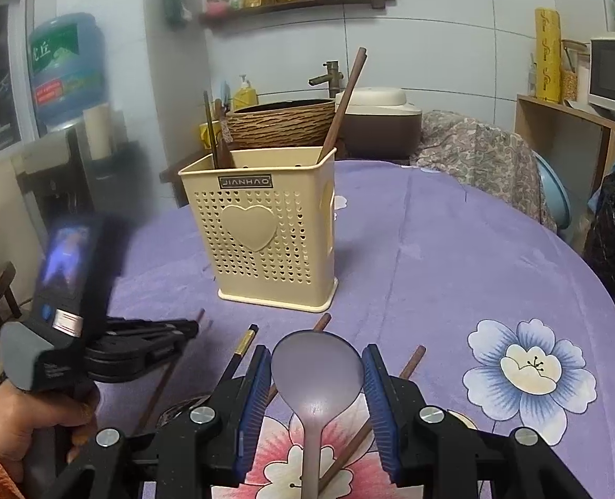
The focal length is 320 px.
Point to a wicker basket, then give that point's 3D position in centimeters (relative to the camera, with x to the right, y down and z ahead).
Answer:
[284,122], at (-6.6, -35.9, 86.7)

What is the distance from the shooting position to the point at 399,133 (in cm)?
76.9

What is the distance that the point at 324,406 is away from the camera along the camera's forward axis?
0.113 m

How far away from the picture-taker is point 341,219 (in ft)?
1.642

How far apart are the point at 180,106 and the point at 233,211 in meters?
1.005

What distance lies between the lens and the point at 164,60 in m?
0.919

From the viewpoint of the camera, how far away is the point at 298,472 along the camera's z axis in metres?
0.184

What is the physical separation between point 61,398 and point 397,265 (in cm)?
36.1

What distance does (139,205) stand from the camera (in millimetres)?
1113

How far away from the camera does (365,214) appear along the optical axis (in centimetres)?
50.7

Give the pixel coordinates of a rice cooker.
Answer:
(379, 114)

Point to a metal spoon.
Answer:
(181, 409)

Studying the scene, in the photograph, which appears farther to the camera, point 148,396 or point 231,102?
point 231,102

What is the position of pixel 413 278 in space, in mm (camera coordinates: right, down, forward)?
(121, 33, 357)

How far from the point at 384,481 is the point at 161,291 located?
0.334m

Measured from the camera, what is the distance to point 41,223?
91.6 centimetres

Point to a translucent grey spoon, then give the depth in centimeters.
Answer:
(316, 380), 11.8 centimeters

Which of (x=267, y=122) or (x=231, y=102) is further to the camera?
(x=231, y=102)

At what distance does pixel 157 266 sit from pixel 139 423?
0.846 feet

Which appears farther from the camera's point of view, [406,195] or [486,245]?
[406,195]

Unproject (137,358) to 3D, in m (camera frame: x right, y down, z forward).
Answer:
(-0.098, 0.061, 0.160)
